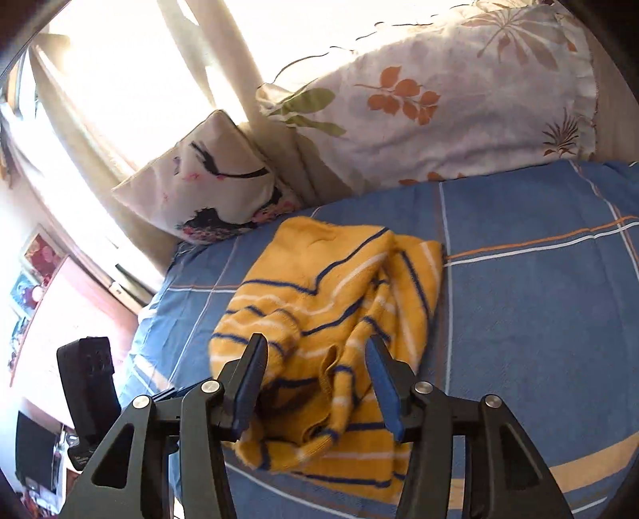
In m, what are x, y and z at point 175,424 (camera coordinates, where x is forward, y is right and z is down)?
(0.061, -0.047, 0.050)

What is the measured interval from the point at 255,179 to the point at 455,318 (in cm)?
33.6

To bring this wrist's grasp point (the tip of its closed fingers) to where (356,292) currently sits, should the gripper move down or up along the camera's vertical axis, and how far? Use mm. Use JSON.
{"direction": "up", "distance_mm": 23}

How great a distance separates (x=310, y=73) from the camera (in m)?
0.231

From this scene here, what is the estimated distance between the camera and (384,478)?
115 mm

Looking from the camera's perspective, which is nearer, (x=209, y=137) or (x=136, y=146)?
(x=209, y=137)

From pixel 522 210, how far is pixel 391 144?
0.178m

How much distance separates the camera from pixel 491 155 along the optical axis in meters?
0.226

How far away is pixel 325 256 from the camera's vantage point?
221 millimetres

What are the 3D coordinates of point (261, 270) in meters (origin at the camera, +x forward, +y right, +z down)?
(0.258, -0.058, -0.005)

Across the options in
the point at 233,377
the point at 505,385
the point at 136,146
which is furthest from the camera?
the point at 136,146

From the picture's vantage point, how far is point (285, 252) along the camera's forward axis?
26.1 cm

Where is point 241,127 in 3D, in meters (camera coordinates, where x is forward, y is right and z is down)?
(0.343, -0.123, -0.246)

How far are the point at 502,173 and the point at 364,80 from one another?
0.206 metres

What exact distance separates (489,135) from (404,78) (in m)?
0.123

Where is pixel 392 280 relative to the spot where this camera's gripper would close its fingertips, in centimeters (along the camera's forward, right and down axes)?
(6.3, 6.1, -3.2)

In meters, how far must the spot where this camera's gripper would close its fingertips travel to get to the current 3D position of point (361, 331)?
0.039

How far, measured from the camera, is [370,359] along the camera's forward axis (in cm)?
10.5

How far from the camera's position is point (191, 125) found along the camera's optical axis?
0.377 meters

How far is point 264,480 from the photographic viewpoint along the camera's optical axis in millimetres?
158

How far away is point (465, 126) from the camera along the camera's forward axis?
0.684 feet

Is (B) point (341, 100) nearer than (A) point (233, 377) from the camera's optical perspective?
No

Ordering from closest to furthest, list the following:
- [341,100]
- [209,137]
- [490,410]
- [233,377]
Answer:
[490,410] < [233,377] < [341,100] < [209,137]

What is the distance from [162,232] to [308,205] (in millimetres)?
490

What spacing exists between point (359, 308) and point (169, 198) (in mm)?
387

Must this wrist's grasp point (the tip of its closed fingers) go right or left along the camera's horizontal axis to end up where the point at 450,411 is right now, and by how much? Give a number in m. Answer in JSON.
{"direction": "right", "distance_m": 0.042}

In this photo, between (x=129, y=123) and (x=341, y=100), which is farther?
(x=129, y=123)
